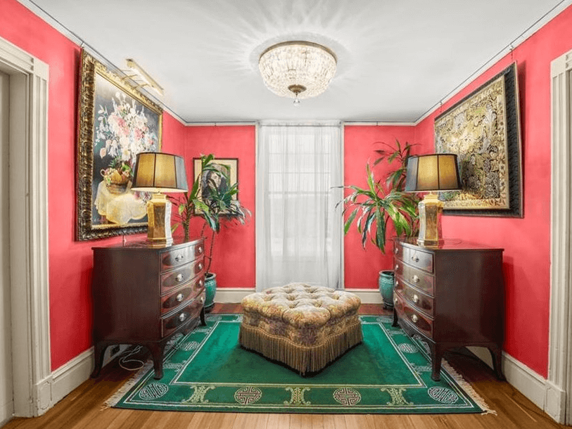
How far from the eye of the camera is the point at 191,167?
13.9ft

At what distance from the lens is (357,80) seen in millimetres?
2835

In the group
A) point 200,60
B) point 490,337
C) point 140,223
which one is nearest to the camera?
point 490,337

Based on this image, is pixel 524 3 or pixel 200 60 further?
pixel 200 60

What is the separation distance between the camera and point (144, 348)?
2.73 metres

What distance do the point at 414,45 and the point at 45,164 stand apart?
8.86ft

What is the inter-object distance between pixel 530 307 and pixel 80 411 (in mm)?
3069

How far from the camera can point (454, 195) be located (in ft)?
9.47

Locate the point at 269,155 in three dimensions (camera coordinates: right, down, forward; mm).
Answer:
(-221, -826, 4163)

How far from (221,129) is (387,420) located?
150 inches

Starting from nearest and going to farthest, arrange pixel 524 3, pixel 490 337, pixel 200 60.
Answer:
pixel 524 3 → pixel 490 337 → pixel 200 60

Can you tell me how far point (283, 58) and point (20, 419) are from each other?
9.57ft

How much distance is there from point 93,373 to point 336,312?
1.93m

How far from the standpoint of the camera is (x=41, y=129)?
191 cm

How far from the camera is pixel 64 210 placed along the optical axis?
2129 millimetres

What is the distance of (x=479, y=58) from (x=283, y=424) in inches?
122

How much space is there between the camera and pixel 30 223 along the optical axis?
1.86 metres

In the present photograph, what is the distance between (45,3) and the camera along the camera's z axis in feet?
6.12

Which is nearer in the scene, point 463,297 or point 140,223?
point 463,297

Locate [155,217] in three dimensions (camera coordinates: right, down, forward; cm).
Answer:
(-108, 3, 249)

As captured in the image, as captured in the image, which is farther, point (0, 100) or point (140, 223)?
point (140, 223)

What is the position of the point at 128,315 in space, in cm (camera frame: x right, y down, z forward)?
(-117, 75, 223)

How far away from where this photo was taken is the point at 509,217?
219 cm
